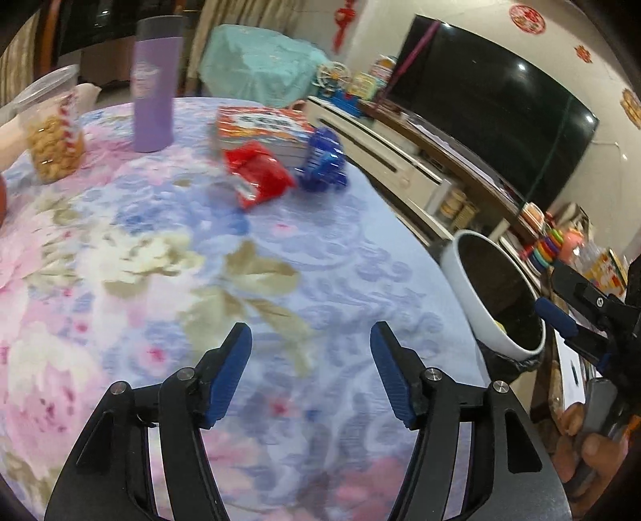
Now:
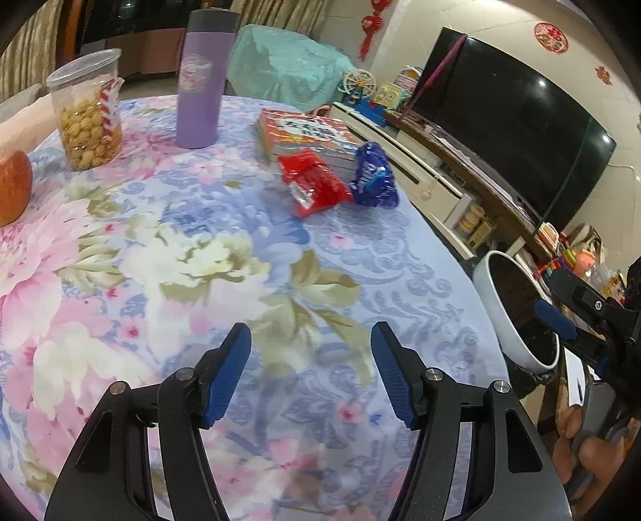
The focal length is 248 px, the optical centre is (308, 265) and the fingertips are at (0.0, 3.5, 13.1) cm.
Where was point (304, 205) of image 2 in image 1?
[248, 196]
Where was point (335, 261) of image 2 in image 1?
[275, 250]
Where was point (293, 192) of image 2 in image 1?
[236, 184]
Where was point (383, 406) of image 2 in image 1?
[323, 400]
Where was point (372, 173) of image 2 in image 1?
[319, 158]
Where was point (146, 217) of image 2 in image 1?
[100, 221]
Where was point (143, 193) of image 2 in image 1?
[99, 199]
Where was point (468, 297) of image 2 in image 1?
[432, 281]
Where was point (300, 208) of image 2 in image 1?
[243, 200]
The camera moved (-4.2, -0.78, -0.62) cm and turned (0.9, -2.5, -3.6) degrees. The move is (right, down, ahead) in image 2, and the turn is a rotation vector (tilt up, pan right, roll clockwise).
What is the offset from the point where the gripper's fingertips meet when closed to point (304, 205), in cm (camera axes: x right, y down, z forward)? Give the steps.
In image 1: (248, 196)
Lens distortion: too large to triangulate
Estimated depth ≈ 24.2 cm
Right of the camera = (x − centre x) × depth ÷ focal length = (304 − 308) × 24.2 ÷ 248 = -0.4 cm
Down from the camera = (y − centre y) × depth ÷ focal length = (205 − 265) × 24.2 ÷ 248 = -5.9 cm
From the fingertips = (right, down, depth) − fingertips = (-0.4, -5.9, 24.2) − (0.0, 3.5, 13.1) = (-0.4, -9.4, 11.1) cm
Between the fingers? no
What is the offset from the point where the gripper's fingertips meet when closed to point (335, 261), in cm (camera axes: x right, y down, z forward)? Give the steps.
In image 1: (275, 250)
Lens distortion: small
Corrected for the turn = (275, 250) rotated by (-0.9, 2.5, 3.6) degrees = (287, 252)
Disparity in x = 287 − 335 = -48 px
Pixels from centre = 287 − 308 = -21 px
Depth = (focal length × move right − pixels from centre × move ahead) ÷ disparity = (248 × (-4.2) − (-21) × (-0.62)) ÷ (-48) = (-1041.6 − 13.02) ÷ (-48) = -1054.62 ÷ (-48) = 22.0 cm
Right of the camera = (x − centre x) × depth ÷ focal length = (335 − 308) × 22.0 ÷ 248 = 2.4 cm
Down from the camera = (y − centre y) × depth ÷ focal length = (261 − 265) × 22.0 ÷ 248 = -0.4 cm
From the fingertips = (right, down, depth) − fingertips = (2.4, -0.4, 22.0) − (0.0, 3.5, 13.1) = (2.4, -3.9, 8.9) cm
Between the fingers? no
